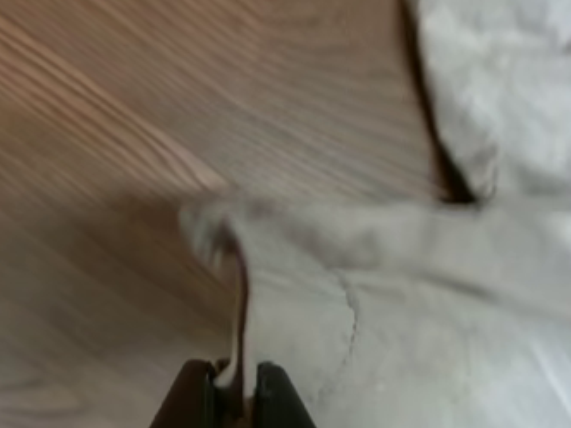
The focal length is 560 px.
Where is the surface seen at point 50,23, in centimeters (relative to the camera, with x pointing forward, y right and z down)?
(32.2, -14.2, -11.5)

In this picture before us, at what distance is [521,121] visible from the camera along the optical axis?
1.264ft

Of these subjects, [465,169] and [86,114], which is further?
[465,169]

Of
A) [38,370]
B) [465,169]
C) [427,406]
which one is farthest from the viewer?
[465,169]

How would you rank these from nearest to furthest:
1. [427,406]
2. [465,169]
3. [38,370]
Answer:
[38,370], [427,406], [465,169]

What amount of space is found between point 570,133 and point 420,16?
12.9 centimetres

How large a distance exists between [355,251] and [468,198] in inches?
3.57

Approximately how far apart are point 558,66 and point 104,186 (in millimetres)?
312

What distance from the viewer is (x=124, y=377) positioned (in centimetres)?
33.4

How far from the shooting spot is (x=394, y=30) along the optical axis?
37.6cm

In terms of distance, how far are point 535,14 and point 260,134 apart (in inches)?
8.16

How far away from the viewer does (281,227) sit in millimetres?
353

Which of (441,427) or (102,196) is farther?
(441,427)

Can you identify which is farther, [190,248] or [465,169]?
[465,169]

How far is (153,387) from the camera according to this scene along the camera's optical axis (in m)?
0.34

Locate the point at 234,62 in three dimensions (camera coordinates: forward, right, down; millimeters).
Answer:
(349, -33, -96)

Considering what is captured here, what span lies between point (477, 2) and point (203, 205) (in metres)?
0.23

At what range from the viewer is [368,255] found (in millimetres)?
357

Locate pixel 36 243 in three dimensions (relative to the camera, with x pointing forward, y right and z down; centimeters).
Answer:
(32.1, -14.8, 1.7)

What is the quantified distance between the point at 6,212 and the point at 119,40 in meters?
0.12

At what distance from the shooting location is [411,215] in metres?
0.37

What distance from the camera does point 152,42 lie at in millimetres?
337

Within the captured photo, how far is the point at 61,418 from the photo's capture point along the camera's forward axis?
326 millimetres
